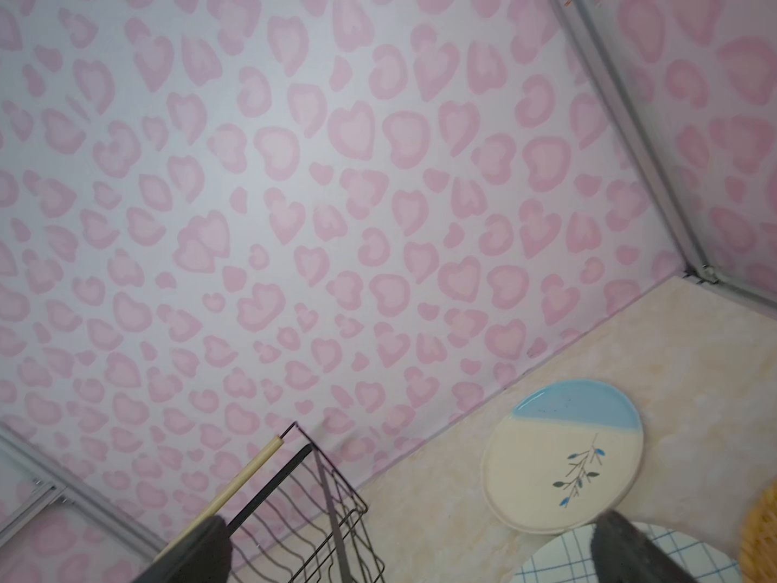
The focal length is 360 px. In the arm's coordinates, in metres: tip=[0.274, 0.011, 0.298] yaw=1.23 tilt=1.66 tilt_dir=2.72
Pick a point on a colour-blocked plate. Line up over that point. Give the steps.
Colour-blocked plate: pixel (565, 446)
Going straight down, the gripper lands: below the image
Gap right in the image ≈ 0.021 m
Gap up in the image ≈ 0.300 m
Image right, in the arm's axes = (cos(yaw), sin(yaw)) = (cos(1.23), sin(1.23)) = (0.334, 0.942)
Image up, in the arm's axes = (-sin(yaw), cos(yaw)) = (-0.942, 0.334)
Move = gap right × image right + gap up × image up = 0.021 × (0.334, 0.942) + 0.300 × (-0.942, 0.334) = (-0.276, 0.120) m
Target = tip + move = (0.274, 0.011) + (-0.276, 0.120) = (-0.002, 0.131) m
Distance to move = √((-0.276)² + 0.120²) = 0.301 m
Lined up before moving (within 0.02 m)? 0.301 ≥ 0.02, so no
